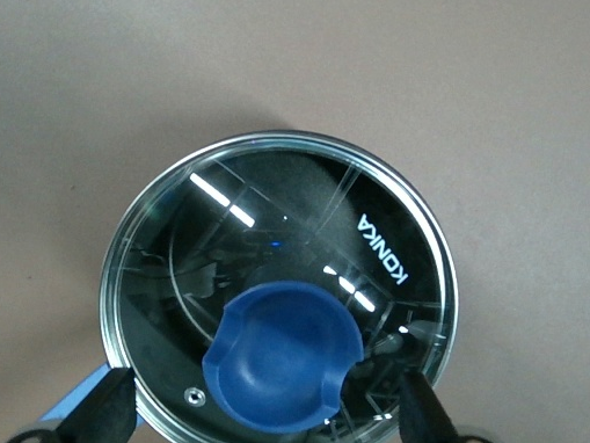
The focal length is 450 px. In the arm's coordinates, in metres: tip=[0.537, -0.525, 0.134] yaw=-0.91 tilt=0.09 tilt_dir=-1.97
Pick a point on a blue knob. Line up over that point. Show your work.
Blue knob: at (284, 350)
Where the gripper would land: (269, 384)
Gap right in the picture ≈ 0.006 m
Gap up in the picture ≈ 0.012 m
Picture right, in the arm's axes = (cos(yaw), sin(yaw)) = (cos(-0.91), sin(-0.91)) = (0.614, -0.790)
Picture up, in the arm's axes = (-sin(yaw), cos(yaw)) = (0.790, 0.614)
Move = gap right × picture right + gap up × picture up = 0.006 × (0.614, -0.790) + 0.012 × (0.790, 0.614) = (0.013, 0.003) m
New position = tip + move = (0.537, -0.525) + (0.013, 0.003) = (0.550, -0.522) m
Distance to move = √(0.013² + 0.003²) = 0.013 m
Lined up already (within 0.02 m)? 0.013 < 0.02, so yes
